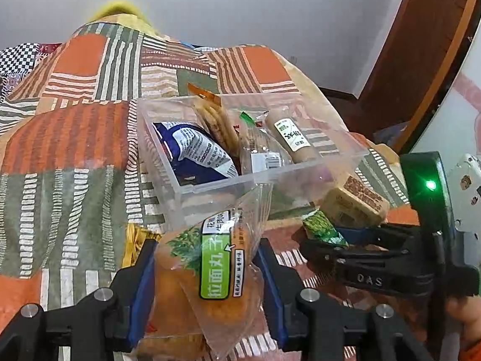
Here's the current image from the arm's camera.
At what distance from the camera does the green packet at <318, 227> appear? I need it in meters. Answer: about 0.239 meters
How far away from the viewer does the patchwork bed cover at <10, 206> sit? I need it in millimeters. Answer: about 223 millimeters
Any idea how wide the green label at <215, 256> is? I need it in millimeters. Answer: about 12 millimeters
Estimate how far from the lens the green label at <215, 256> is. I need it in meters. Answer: about 0.101 meters
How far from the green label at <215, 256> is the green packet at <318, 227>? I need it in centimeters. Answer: about 17.5 centimeters
